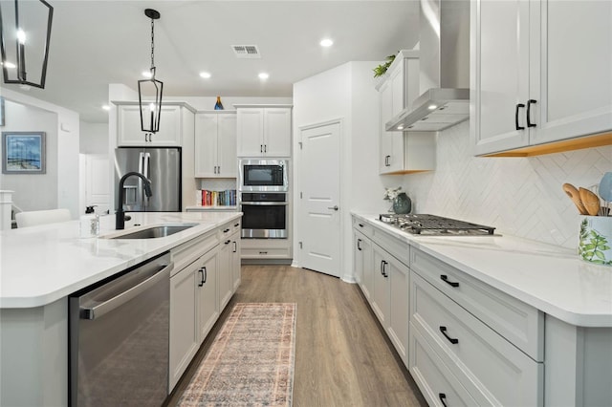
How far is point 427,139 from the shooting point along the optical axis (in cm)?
302

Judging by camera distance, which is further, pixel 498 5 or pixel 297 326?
pixel 297 326

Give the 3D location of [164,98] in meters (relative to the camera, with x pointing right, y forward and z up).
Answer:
(-2.44, 5.47, 1.81)

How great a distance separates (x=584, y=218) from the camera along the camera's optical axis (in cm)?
111

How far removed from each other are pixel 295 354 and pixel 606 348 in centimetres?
184

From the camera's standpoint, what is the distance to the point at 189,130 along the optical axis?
5004mm

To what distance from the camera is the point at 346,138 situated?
4.11 meters

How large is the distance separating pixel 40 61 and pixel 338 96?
3839mm

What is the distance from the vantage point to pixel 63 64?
169 inches

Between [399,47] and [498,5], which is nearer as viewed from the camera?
[498,5]

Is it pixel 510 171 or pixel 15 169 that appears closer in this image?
pixel 510 171

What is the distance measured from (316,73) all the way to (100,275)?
13.6ft

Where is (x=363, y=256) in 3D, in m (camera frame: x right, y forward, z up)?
(0.61, 3.35, -0.56)

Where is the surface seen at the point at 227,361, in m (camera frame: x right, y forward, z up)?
(-0.53, 2.12, -1.06)

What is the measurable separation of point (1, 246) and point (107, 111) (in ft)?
21.6

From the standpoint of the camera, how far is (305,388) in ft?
6.08

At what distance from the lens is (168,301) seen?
1.56 m

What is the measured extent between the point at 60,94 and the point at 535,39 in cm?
701

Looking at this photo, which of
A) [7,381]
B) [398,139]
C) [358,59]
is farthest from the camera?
[358,59]

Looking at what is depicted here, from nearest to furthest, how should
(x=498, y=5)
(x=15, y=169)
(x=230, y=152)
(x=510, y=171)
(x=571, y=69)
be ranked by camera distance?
(x=571, y=69)
(x=498, y=5)
(x=510, y=171)
(x=230, y=152)
(x=15, y=169)

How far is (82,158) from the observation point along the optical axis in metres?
8.00

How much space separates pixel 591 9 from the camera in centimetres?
96

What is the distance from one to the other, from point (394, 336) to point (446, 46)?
2.02 m
